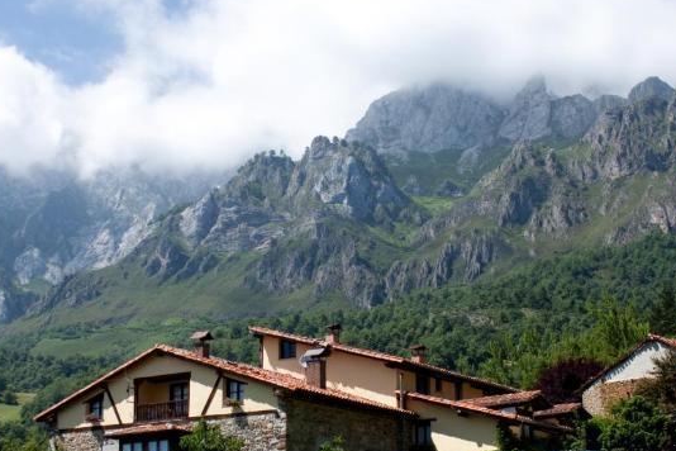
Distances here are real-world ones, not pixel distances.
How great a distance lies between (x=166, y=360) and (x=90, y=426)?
4.61m

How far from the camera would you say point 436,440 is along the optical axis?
139 ft

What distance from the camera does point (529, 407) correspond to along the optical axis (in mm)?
45744

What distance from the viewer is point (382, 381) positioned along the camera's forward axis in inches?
1777

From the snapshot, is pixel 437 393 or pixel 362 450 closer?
pixel 362 450

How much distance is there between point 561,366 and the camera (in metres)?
56.8

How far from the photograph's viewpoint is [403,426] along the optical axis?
1677 inches

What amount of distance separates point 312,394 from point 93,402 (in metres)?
11.3

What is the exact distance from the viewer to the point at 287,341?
159 feet

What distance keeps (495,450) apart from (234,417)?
1069 centimetres

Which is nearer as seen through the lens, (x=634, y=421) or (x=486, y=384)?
(x=634, y=421)

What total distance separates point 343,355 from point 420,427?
5291 millimetres

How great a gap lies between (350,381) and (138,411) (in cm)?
992

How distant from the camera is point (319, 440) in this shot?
125 feet

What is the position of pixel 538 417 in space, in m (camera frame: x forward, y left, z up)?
(46.40, -9.27, -8.89)

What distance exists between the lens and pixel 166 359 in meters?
41.5

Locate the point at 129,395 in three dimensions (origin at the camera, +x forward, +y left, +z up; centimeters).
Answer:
(4216, 887, -725)

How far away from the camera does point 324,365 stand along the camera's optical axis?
43220 millimetres

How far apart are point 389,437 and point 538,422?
6303 millimetres

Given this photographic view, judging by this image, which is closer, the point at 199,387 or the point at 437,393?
the point at 199,387

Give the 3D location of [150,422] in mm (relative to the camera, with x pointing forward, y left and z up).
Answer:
(41040, 7792, -8159)
